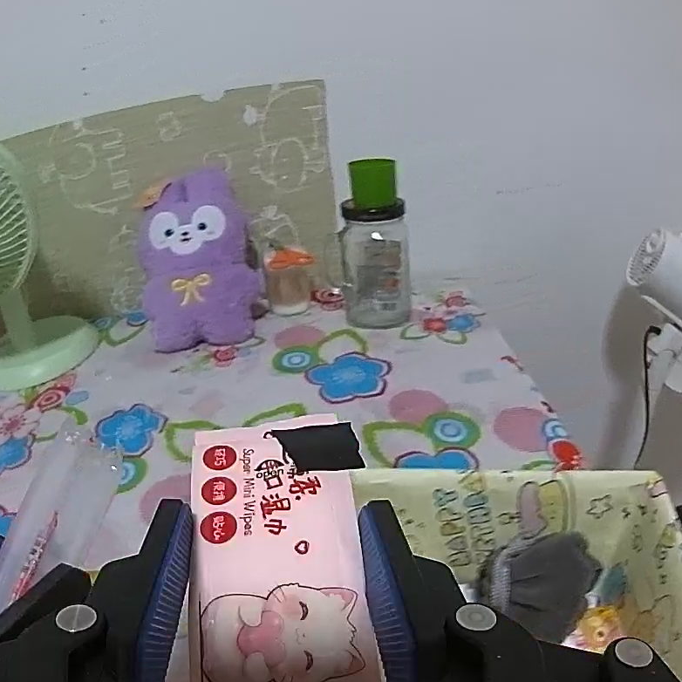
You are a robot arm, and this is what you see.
[request] From where the camera stands, is the purple plush toy or the pink wipes pack closer?
[reply] The pink wipes pack
[request] Can you measure the purple plush toy located at (202, 292) to the pink wipes pack located at (285, 662) in centimetres? Round it. Write numbers in words.
[reply] Fifty-three centimetres
[request] Can the hand, opened 6.6 centimetres, get around the purple plush toy? True or false?
[reply] False
